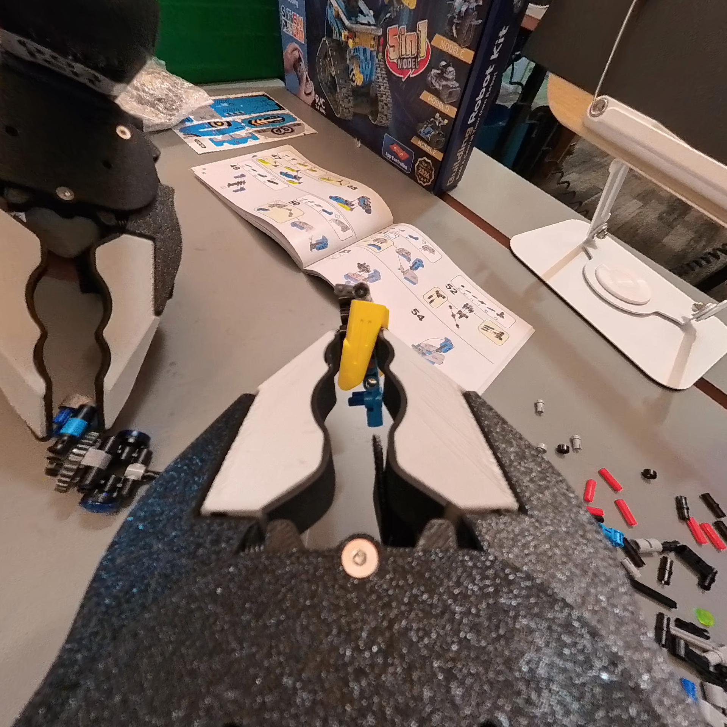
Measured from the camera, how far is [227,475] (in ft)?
0.230

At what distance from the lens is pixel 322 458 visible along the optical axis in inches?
2.89

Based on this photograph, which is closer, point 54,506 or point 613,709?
point 613,709

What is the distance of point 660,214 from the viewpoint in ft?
7.011

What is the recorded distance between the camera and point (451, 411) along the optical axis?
8.8 centimetres

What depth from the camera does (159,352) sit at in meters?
0.210

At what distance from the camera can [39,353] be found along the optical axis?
13.9 centimetres

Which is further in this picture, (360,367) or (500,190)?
(500,190)

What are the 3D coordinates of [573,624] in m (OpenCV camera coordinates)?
(0.030, 0.038, 0.044)

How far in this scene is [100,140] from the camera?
0.479ft

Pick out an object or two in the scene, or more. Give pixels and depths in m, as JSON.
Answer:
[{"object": "plastic bag", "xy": [165, 94], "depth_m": 0.325}, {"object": "sticker sheet", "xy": [244, 125], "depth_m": 0.396}, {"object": "open instruction booklet", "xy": [354, 244], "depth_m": 0.306}, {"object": "kit box", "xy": [393, 78], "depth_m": 0.341}]

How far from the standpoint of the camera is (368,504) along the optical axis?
0.598ft

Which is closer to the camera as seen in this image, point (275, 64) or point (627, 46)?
point (627, 46)

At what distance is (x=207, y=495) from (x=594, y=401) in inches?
11.66

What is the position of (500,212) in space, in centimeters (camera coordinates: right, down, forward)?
(17.7, -19.5, 39.5)

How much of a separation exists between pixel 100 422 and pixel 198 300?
11.5 centimetres

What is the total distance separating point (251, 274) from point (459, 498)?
0.832 feet

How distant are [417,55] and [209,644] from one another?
0.448 metres
